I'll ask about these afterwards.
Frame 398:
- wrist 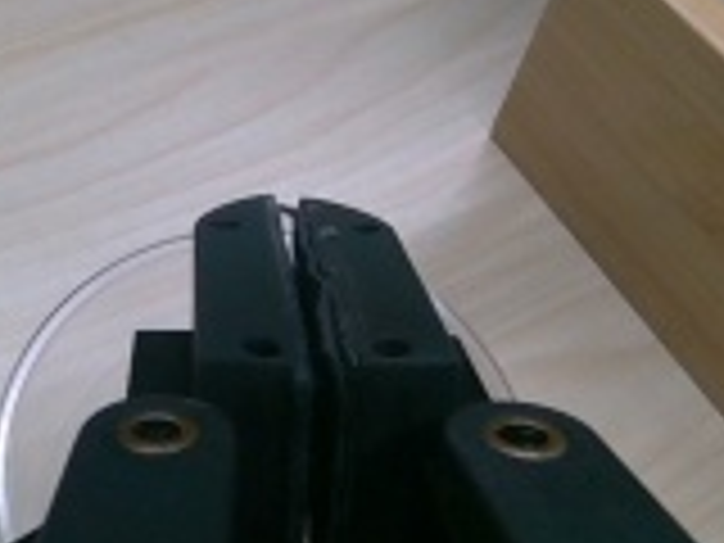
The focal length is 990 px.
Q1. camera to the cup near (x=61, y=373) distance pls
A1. 0.227 m

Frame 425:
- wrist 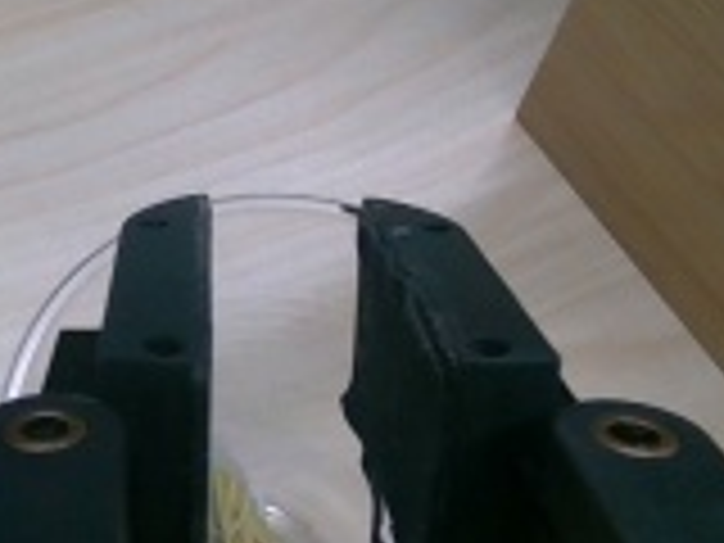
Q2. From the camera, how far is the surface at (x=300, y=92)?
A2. 0.270 m

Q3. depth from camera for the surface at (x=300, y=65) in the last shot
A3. 0.276 m

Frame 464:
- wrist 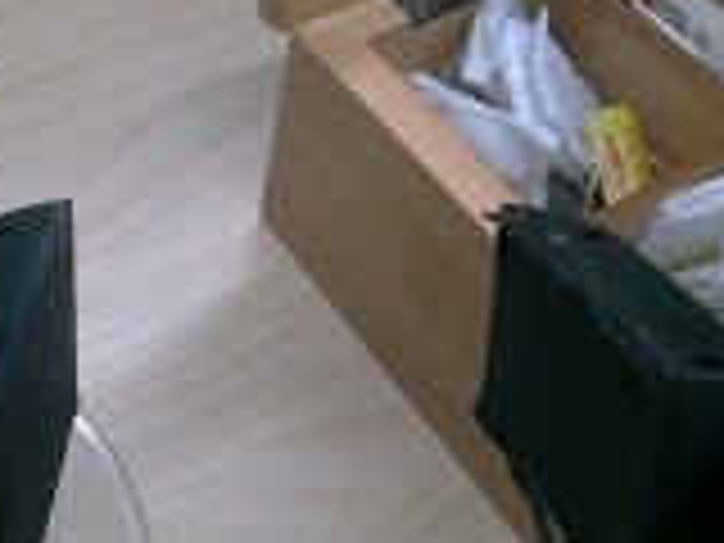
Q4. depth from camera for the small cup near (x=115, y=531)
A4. 0.235 m

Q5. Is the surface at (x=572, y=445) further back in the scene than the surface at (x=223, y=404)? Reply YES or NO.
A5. NO

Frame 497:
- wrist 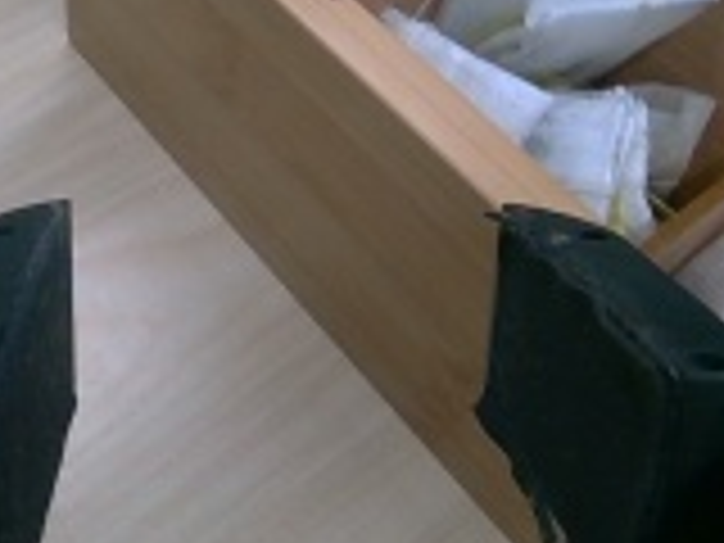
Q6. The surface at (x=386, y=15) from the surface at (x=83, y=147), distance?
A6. 0.091 m

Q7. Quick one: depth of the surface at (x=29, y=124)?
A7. 0.242 m

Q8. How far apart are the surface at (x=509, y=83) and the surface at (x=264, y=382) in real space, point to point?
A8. 0.084 m

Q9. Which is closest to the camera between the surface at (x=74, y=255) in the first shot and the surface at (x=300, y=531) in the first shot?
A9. the surface at (x=300, y=531) in the first shot

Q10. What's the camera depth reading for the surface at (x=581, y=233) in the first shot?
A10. 0.270 m

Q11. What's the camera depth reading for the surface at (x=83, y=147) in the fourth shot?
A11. 0.242 m

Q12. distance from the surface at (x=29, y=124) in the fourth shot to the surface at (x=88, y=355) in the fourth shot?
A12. 0.069 m

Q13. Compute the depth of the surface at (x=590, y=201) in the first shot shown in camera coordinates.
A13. 0.261 m

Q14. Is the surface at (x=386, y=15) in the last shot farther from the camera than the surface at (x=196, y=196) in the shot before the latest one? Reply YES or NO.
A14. NO

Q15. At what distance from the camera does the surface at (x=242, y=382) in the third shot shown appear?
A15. 0.264 m

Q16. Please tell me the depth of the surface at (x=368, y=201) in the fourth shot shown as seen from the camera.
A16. 0.187 m

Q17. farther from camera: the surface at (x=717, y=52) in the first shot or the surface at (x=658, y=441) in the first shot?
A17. the surface at (x=658, y=441) in the first shot

